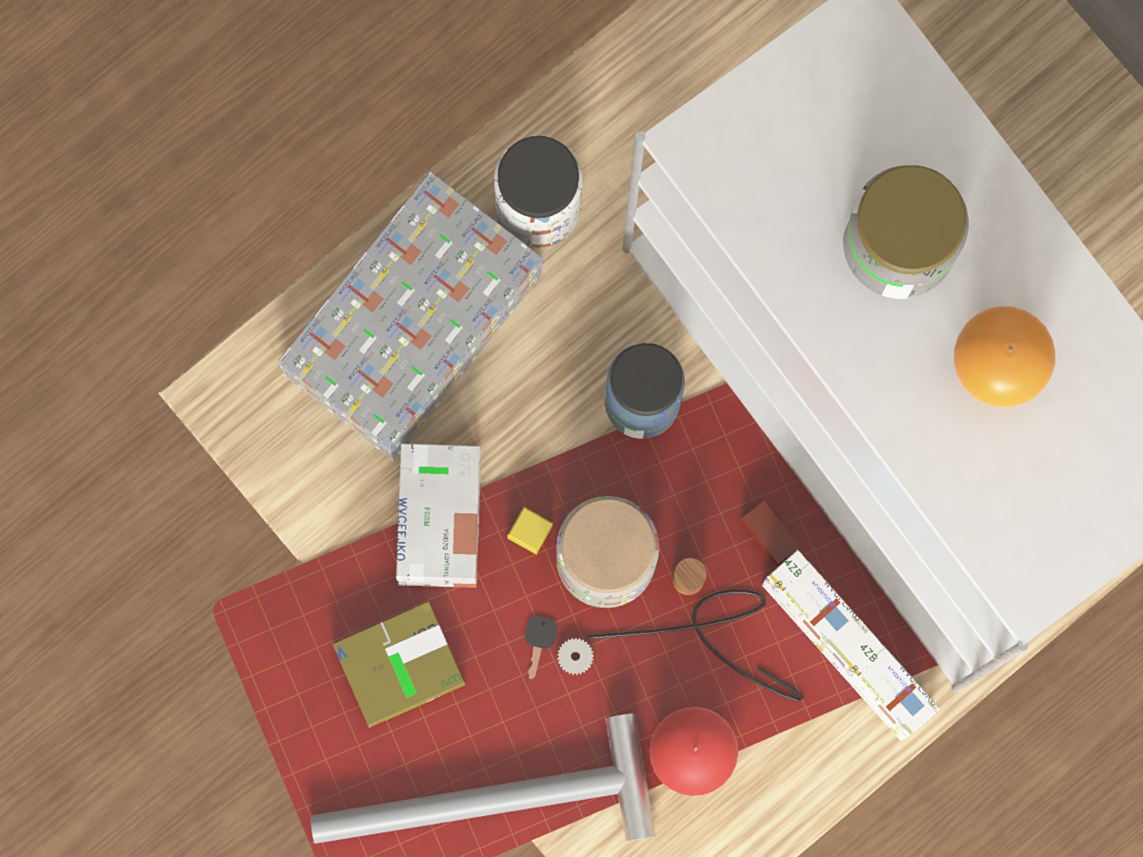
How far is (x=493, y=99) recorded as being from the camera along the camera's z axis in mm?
4532

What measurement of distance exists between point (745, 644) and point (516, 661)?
0.672ft

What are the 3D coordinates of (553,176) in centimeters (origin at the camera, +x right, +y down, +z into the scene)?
(-1.5, -21.9, 354.9)

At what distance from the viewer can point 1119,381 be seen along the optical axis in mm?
3161

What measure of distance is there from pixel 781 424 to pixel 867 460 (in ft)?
1.129

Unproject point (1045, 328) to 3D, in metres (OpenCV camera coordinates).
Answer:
(0.361, -0.076, 3.113)

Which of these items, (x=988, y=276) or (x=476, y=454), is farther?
(x=476, y=454)

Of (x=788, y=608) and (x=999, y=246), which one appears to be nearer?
(x=999, y=246)

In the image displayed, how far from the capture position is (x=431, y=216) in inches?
141.59

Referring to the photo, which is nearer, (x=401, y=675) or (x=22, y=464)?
(x=401, y=675)

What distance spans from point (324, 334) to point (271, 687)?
32.2 cm

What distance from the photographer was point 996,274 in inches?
124.83

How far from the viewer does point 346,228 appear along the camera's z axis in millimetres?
4512

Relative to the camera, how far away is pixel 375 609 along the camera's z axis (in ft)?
11.967

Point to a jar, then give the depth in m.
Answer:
[905, 231], 3.062 m

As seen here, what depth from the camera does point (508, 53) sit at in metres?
4.538

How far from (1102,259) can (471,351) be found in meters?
0.582

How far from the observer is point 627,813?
11.819ft
